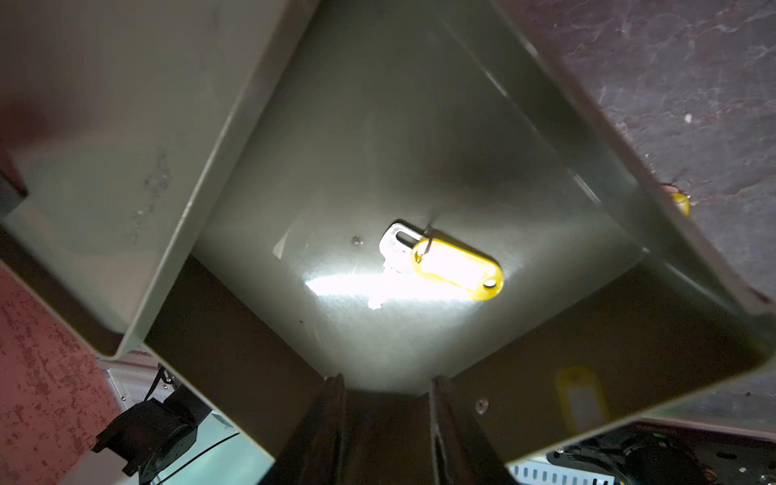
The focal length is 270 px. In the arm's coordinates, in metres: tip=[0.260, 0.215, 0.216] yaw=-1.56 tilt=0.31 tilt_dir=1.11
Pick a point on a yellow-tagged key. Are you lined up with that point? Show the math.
Yellow-tagged key: at (443, 261)
Spot straight below the gripper: (416, 296)
Offset right in the picture: about 0.013 m
Offset up in the picture: about 0.023 m
Picture right, in the arm's axes = (cos(yaw), sin(yaw)) = (cos(-1.56), sin(-1.56)) = (0.011, -1.000)
Picture up, in the arm's axes = (-sin(yaw), cos(yaw)) = (1.000, 0.011)
Move = offset right * picture right + offset up * picture up = 0.013 * (0.011, -1.000) + 0.023 * (1.000, 0.011) = (0.023, -0.013) m
Target = tip + move = (0.260, 0.215) + (0.023, -0.013) = (0.283, 0.202) m
Length of the move = sqrt(0.023^2 + (-0.013)^2) = 0.026 m
Lined up (within 0.02 m)? 0.026 >= 0.02, so no
